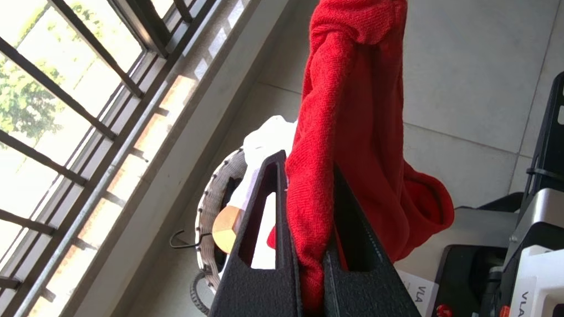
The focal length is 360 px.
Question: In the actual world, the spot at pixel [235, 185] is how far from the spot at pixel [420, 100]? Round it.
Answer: 67 cm

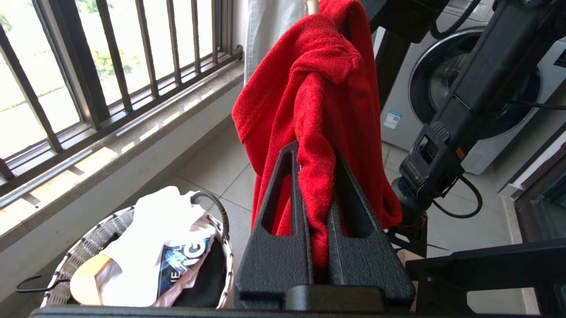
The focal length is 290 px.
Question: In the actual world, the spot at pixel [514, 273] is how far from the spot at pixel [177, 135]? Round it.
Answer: 112 cm

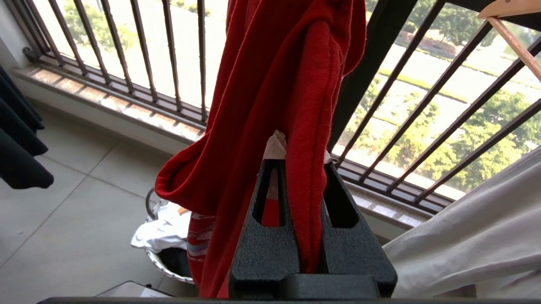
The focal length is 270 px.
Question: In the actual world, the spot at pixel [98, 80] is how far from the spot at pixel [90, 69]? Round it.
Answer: 6 cm

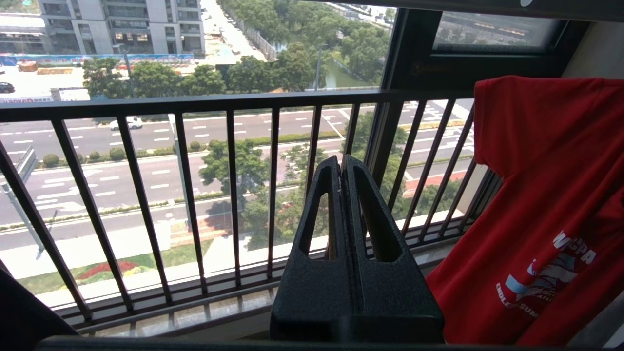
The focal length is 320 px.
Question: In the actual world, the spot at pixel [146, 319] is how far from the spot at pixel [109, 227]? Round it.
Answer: 47 cm

